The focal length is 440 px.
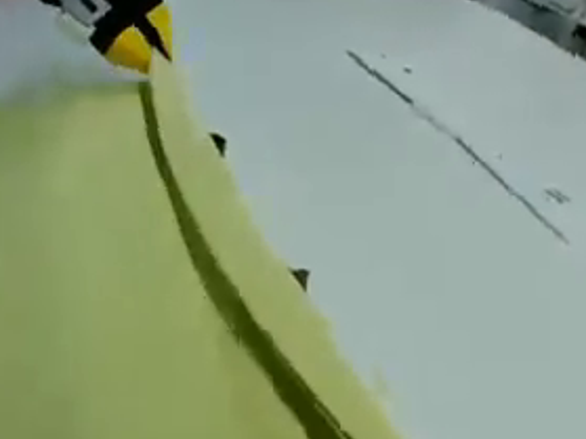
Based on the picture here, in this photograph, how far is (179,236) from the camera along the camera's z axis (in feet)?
0.622

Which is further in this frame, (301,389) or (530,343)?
(530,343)

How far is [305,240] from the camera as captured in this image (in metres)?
0.203

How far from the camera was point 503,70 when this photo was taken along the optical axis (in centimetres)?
49.1

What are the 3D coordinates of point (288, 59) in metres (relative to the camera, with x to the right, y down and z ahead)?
(-0.014, -0.143, 0.388)

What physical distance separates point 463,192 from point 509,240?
4.4 cm

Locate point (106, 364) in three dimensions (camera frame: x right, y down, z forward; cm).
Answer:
(-6.8, 4.3, 13.9)

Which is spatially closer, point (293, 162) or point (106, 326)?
point (106, 326)

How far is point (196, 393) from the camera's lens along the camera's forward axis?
132mm

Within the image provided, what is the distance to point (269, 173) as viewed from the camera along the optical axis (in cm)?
24.2

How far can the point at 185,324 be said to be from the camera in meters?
0.155

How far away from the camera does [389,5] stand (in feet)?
2.215

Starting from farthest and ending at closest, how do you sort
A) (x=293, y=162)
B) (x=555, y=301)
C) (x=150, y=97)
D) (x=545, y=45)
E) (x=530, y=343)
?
(x=545, y=45), (x=150, y=97), (x=293, y=162), (x=555, y=301), (x=530, y=343)

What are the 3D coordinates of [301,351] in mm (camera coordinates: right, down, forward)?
(2, 43, 145)

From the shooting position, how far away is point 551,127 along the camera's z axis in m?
0.373

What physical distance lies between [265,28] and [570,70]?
0.503m

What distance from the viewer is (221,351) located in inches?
5.78

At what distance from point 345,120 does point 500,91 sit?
0.219m

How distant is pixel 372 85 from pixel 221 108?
5.28 inches

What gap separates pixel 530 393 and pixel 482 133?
23.3 cm

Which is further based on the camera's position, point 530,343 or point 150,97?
point 150,97

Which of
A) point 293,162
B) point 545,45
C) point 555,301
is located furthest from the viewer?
point 545,45

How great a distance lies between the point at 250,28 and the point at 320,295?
376 mm
